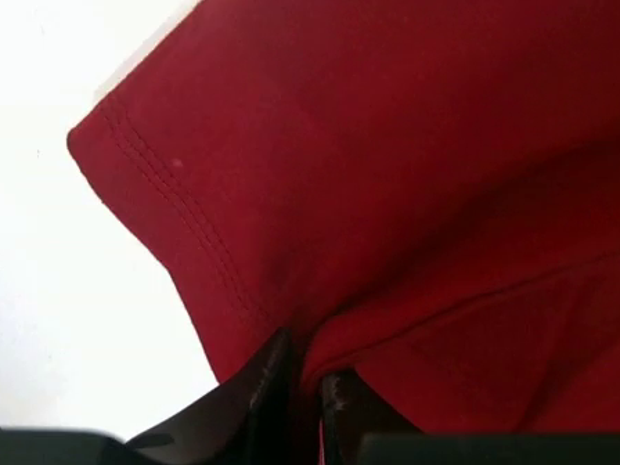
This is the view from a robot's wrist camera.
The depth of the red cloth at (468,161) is 13.6 cm.
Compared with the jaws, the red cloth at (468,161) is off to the right.
